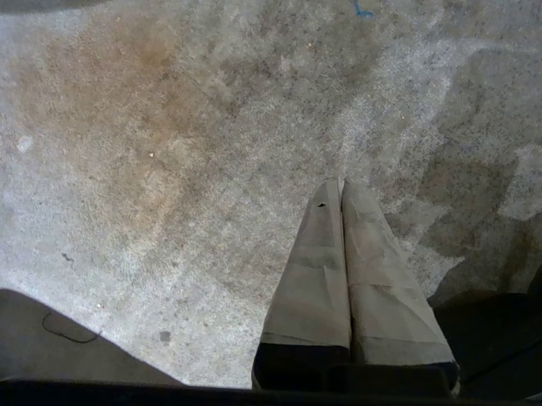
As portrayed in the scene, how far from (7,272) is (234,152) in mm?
420

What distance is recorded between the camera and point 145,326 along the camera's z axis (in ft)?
1.964

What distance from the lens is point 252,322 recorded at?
1.851 feet

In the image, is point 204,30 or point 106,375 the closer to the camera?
point 204,30

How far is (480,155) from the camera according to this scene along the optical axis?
427 mm

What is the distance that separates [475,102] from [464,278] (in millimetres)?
240

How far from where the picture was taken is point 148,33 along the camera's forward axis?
0.444 m

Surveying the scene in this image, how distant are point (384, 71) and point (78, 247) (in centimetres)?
49.2

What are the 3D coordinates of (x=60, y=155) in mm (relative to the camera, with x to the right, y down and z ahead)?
(-281, -63, 518)

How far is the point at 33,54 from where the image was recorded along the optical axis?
47.6cm

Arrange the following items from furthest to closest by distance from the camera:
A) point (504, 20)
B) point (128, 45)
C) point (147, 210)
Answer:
point (147, 210) → point (128, 45) → point (504, 20)

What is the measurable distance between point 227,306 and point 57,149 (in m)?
0.321

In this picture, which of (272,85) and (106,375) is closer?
(272,85)

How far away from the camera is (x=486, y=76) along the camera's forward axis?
397 mm

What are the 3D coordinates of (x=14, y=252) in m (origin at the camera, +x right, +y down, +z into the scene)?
(-0.386, 0.075, 0.587)

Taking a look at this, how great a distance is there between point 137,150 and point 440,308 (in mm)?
474

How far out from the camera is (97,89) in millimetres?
477

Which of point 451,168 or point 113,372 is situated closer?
point 451,168

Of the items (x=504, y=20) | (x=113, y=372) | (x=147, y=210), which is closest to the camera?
(x=504, y=20)

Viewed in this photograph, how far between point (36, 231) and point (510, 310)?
2.216 feet

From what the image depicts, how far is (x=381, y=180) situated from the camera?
45.7cm

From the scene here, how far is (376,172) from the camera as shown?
0.454m

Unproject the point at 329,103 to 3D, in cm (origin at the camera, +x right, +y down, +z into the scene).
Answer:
(7.1, -12.0, 43.6)
